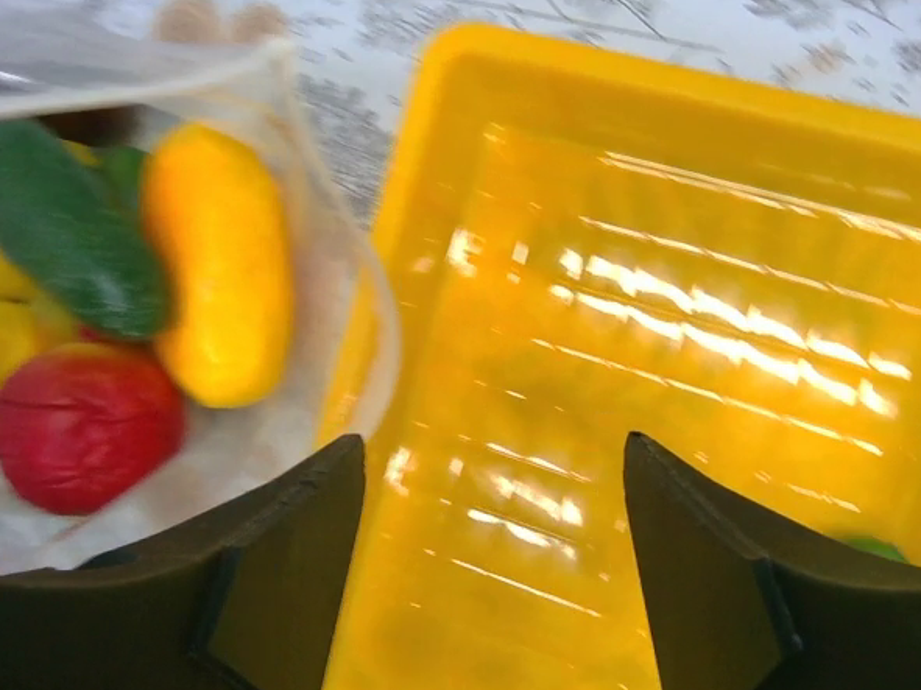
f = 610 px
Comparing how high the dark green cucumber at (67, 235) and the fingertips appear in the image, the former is higher.
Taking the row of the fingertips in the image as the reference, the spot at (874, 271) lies above it.
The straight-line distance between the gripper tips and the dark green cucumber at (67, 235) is 166 mm.
